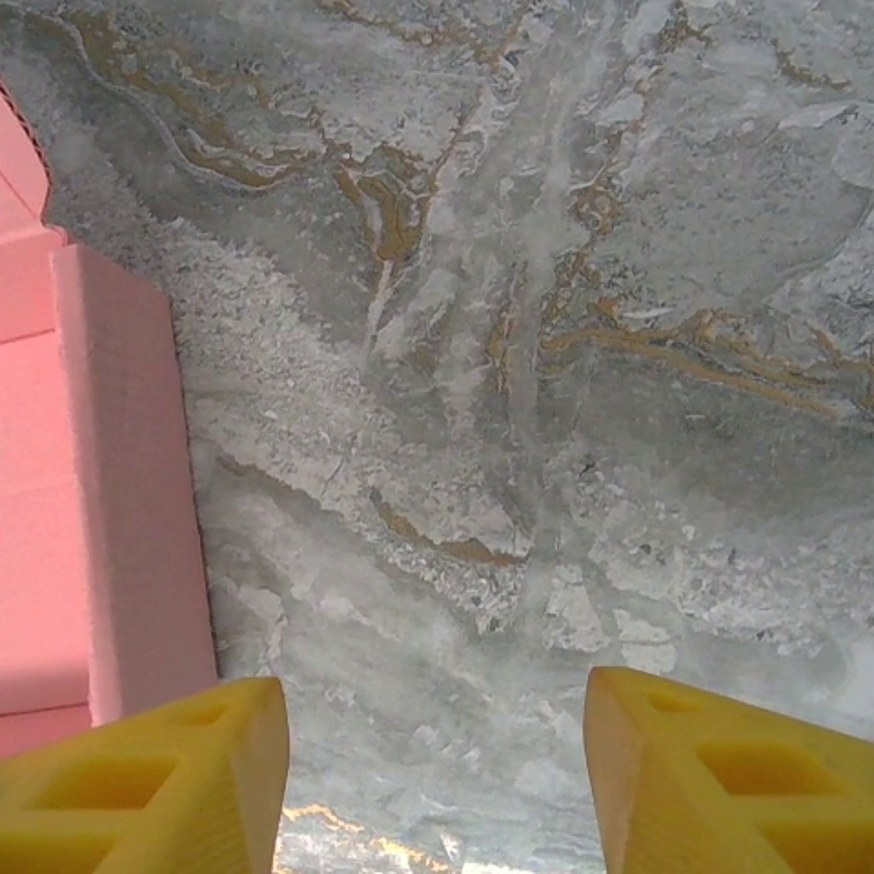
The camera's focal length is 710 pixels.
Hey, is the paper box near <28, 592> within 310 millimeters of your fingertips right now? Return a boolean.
true
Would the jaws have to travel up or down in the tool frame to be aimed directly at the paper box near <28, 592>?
down
